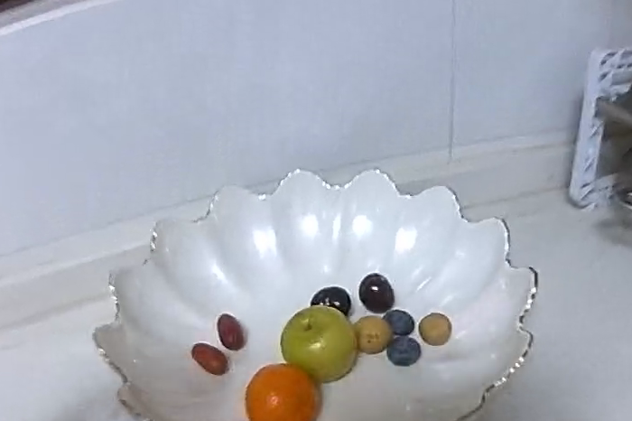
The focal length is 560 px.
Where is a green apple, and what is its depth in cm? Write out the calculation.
Pixel: (318, 341)
Edges: (288, 321), (354, 362)
Size in the image = √((354 - 288)² + (362 - 321)²) = 78 px
Actual size ≈ 4.9 cm
Depth = focal length × actual size / size in the image = 560 × 4.9 / 78 = 35.2 cm
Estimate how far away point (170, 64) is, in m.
0.38
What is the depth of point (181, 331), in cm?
38.7
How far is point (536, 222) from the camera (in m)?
0.53
